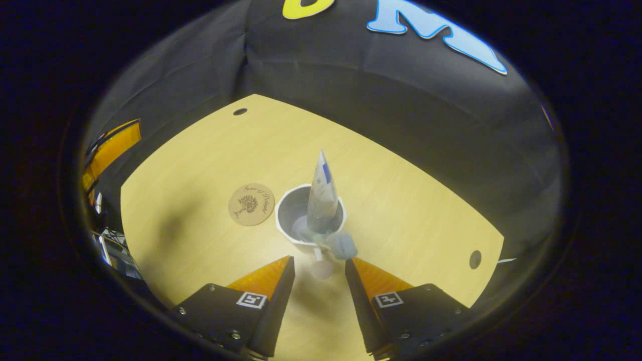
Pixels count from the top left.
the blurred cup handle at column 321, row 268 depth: 20 centimetres
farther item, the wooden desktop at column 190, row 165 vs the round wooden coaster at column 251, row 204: the wooden desktop
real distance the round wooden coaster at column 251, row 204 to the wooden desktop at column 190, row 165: 22 centimetres
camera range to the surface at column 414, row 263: 21 centimetres
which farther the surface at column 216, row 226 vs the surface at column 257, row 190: the surface at column 257, row 190
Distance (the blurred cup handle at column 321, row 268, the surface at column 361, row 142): 32 centimetres
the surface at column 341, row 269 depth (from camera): 20 centimetres
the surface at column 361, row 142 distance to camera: 37 centimetres
